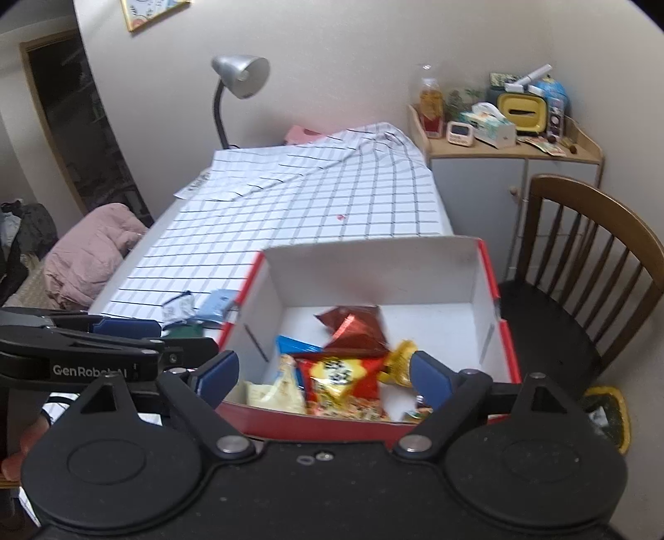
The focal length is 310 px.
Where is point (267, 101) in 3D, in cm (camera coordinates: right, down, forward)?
(-22.1, -67.2, 99.5)

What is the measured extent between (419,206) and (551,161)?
1.646ft

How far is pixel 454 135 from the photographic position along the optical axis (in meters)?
0.75

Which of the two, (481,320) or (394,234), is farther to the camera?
(394,234)

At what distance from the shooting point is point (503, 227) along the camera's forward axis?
849 mm

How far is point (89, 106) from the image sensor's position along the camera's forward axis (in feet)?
7.26

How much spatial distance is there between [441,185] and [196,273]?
2.178 ft

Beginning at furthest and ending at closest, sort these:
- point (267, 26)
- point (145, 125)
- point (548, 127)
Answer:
point (145, 125) > point (267, 26) > point (548, 127)

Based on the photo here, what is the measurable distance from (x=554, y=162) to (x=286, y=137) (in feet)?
3.09

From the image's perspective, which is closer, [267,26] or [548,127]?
[548,127]

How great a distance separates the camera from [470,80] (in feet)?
2.71

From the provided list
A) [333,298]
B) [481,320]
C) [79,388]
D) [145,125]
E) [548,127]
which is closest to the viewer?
[79,388]

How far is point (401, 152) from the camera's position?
0.80 meters

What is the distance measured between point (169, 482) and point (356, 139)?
3.182 ft

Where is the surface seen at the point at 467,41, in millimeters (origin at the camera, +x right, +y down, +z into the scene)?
(481, -823, 729)

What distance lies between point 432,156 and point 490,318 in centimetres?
59.9

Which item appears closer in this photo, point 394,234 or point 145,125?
point 394,234

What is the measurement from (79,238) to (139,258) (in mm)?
647

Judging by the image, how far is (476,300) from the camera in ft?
1.18

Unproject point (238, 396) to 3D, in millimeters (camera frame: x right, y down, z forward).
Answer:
(-96, 125, 315)

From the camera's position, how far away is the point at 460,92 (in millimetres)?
815

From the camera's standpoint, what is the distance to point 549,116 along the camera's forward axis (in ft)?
2.29

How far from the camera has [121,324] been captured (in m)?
0.19
